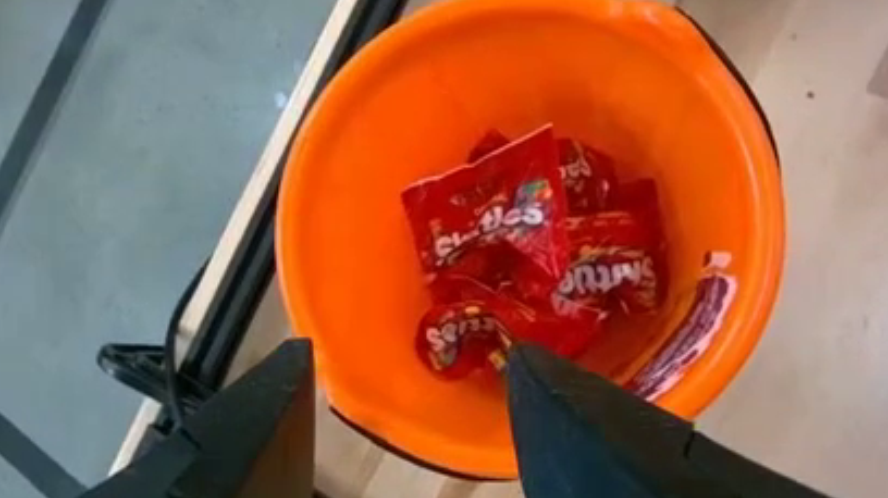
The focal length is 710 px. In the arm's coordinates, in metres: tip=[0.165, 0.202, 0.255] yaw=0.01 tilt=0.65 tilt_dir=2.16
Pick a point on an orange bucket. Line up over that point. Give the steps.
Orange bucket: at (514, 57)
Where the gripper would land: (577, 377)
Error right in the picture: about -0.006 m
Error up in the picture: about 0.122 m
Picture right, in the arm's axes = (cos(yaw), sin(yaw)) = (cos(0.01), sin(0.01)) = (1.000, 0.010)
Picture up, in the arm's axes = (-sin(yaw), cos(yaw)) = (-0.010, 1.000)
Move = error right * picture right + error up * picture up = -0.006 * (1.000, 0.010) + 0.122 * (-0.010, 1.000) = (-0.007, 0.122) m
New position = tip + move = (0.165, 0.202) + (-0.007, 0.122) = (0.158, 0.324) m
Length of the move = sqrt((-0.007)^2 + 0.122^2) = 0.122 m
Lined up before the move (within 0.02 m)? 0.122 >= 0.02, so no
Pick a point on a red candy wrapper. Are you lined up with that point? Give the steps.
Red candy wrapper: at (486, 212)
Where the gripper would land: (577, 377)
Error right in the picture: about -0.024 m
Error up in the picture: about 0.068 m
Picture right, in the arm's axes = (cos(yaw), sin(yaw)) = (cos(0.01), sin(0.01)) = (1.000, 0.010)
Picture up, in the arm's axes = (-sin(yaw), cos(yaw)) = (-0.010, 1.000)
Move = error right * picture right + error up * picture up = -0.024 * (1.000, 0.010) + 0.068 * (-0.010, 1.000) = (-0.025, 0.068) m
New position = tip + move = (0.165, 0.202) + (-0.025, 0.068) = (0.140, 0.270) m
Length of the move = sqrt((-0.025)^2 + 0.068^2) = 0.072 m
Lined up (within 0.02 m)? 0.072 >= 0.02, so no
